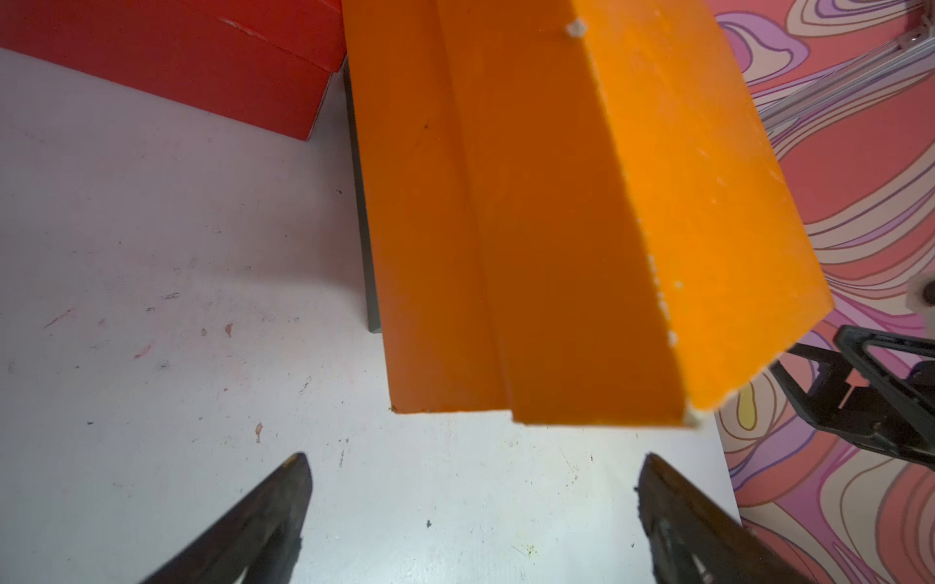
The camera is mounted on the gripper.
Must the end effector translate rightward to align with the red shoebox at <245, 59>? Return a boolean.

false

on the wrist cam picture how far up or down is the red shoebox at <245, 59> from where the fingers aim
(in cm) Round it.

up by 11 centimeters

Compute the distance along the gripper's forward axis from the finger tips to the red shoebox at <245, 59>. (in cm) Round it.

18 centimeters

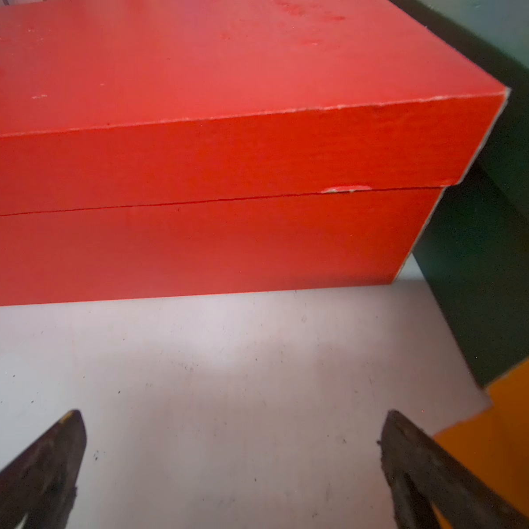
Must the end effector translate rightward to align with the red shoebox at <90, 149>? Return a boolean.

false

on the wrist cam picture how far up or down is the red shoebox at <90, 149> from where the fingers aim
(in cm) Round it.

up by 7 centimeters

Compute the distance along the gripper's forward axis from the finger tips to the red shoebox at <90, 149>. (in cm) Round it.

7 centimeters

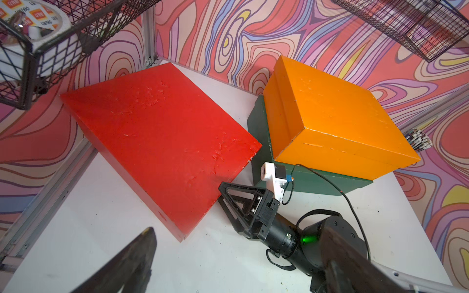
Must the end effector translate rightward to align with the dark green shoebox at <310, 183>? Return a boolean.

true

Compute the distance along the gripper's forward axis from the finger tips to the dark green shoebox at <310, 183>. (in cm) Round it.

31 centimeters

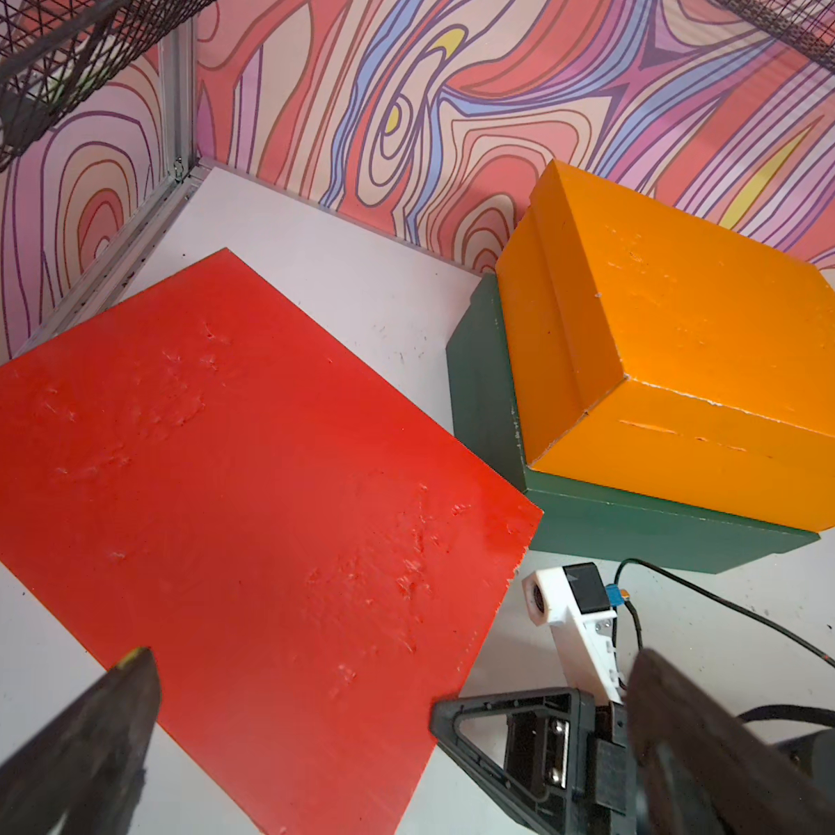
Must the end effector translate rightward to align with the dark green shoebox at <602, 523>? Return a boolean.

true

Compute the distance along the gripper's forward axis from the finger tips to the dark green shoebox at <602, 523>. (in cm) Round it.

28 centimeters

